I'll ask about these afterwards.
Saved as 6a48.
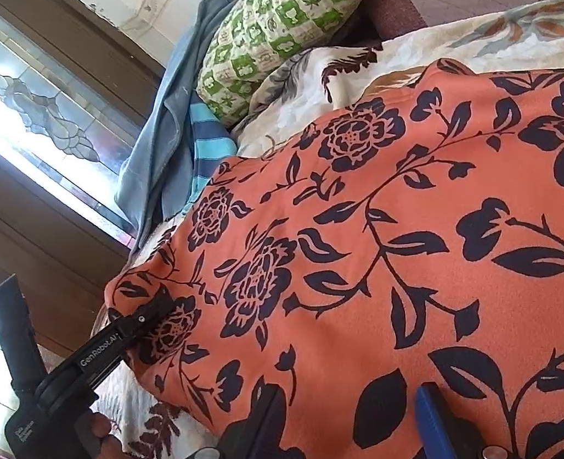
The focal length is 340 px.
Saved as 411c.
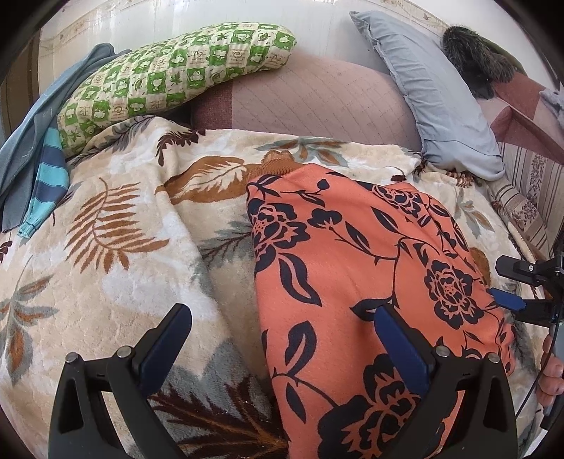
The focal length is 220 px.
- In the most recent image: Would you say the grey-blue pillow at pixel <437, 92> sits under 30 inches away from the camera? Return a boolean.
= True
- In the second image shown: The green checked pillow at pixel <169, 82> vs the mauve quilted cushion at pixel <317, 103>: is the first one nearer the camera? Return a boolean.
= True
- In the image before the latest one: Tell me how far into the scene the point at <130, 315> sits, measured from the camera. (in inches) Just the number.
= 9.3
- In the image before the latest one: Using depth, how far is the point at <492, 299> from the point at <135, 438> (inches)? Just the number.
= 12.0
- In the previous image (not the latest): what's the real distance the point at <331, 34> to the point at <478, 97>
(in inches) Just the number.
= 15.1
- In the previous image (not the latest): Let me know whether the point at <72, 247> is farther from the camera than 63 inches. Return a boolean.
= False
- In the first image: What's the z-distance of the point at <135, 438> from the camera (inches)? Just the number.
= 9.7
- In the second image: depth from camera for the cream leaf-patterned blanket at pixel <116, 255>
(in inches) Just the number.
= 6.5
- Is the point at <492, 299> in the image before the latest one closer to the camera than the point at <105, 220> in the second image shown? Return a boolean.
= True
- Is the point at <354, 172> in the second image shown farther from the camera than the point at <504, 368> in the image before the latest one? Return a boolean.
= True
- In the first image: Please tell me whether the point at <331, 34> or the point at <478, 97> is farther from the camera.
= point at <331, 34>
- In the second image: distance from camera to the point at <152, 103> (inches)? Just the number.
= 11.0
